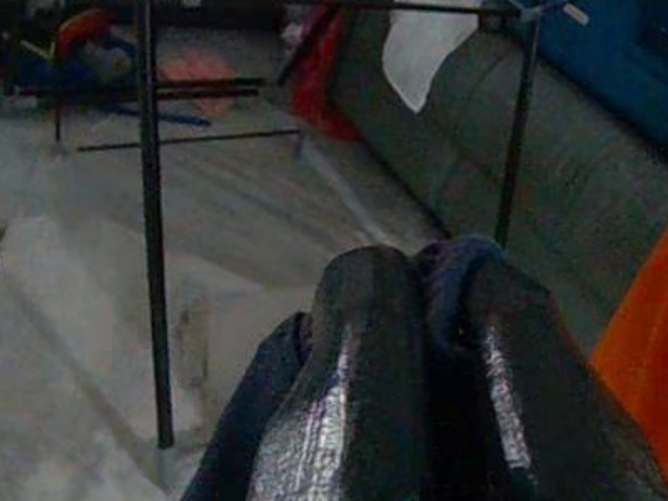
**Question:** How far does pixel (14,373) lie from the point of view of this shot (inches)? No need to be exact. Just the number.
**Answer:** 34

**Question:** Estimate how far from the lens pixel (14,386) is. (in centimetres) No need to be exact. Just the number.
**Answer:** 85

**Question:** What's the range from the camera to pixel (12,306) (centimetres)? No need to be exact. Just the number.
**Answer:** 93

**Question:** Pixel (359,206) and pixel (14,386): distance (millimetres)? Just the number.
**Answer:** 663

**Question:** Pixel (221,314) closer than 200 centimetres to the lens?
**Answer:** Yes

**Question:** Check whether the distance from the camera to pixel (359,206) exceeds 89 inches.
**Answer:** No

